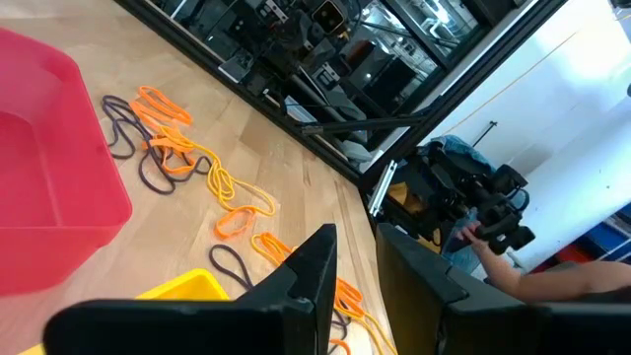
Input: Moving sideways at a steady speed, the red basket @ (64, 200) would exit the picture slowest by heading which way, right or left?
Output: right
Input: If the frame stays fixed, which way must the picture move to put the red basket @ (64, 200) in the centre, left or right?
Output: right
